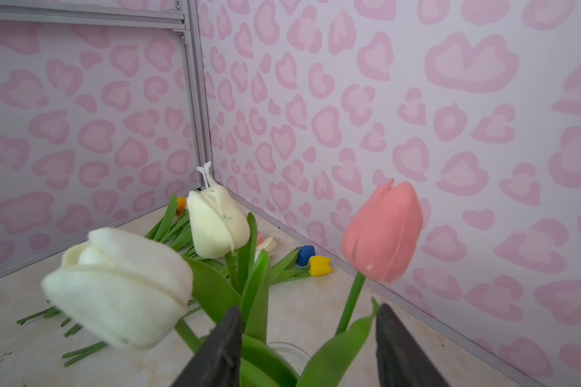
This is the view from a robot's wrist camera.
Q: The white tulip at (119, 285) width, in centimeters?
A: 4.3 centimeters
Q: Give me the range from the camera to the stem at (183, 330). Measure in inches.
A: 4.8 inches
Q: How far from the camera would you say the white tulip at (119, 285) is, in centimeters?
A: 8.5 centimeters
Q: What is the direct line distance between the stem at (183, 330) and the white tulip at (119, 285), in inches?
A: 2.0 inches
